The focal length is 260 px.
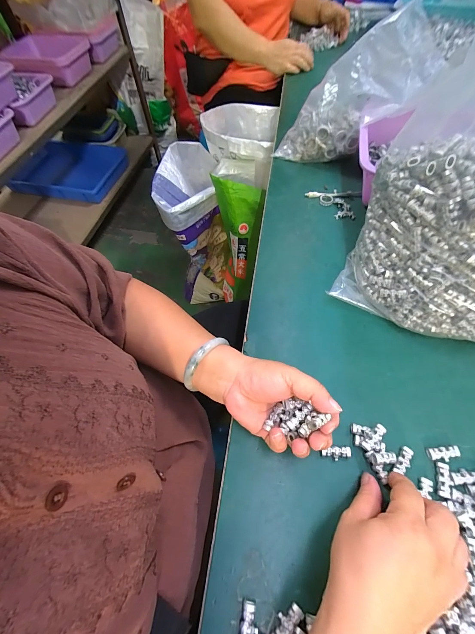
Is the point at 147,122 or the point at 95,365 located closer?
the point at 95,365

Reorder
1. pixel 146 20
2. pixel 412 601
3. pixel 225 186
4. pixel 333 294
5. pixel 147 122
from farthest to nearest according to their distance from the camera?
pixel 147 122 → pixel 146 20 → pixel 225 186 → pixel 333 294 → pixel 412 601

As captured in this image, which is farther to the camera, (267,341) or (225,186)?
(225,186)

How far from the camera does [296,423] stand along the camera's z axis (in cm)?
24.3

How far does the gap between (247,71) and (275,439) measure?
1.067m

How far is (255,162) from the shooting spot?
2.351ft

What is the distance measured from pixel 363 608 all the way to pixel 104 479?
187 mm

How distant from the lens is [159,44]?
1.143m

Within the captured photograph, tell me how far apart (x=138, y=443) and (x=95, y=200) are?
1.383 meters

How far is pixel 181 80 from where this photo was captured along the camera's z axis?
146.3 cm

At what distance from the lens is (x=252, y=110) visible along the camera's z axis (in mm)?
737

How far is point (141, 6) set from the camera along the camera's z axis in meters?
1.065

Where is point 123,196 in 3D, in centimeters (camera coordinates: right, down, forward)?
(-70.5, -74.2, 159.7)

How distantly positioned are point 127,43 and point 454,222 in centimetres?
157.9

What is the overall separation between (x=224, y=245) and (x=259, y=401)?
830mm

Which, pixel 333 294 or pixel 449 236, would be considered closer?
pixel 449 236

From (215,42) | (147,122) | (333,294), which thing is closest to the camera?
(333,294)

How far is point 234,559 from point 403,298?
0.325 m

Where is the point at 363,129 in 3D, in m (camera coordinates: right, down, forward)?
(0.210, -0.311, 0.428)

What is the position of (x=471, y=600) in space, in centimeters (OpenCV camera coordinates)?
(18.5, 22.3, 20.4)

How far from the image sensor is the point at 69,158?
4.471 ft

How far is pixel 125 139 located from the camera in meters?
1.514

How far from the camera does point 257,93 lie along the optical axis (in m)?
0.903
